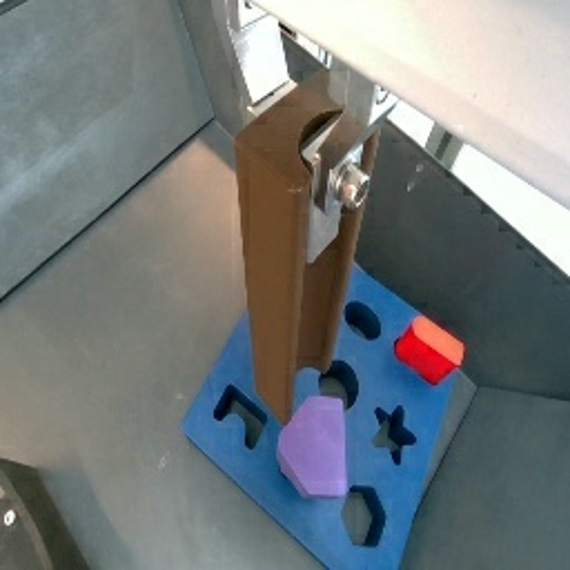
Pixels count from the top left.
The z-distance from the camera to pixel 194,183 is 20.6 inches.
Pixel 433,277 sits 16.6 inches from the camera.
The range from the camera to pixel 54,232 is 18.2 inches.
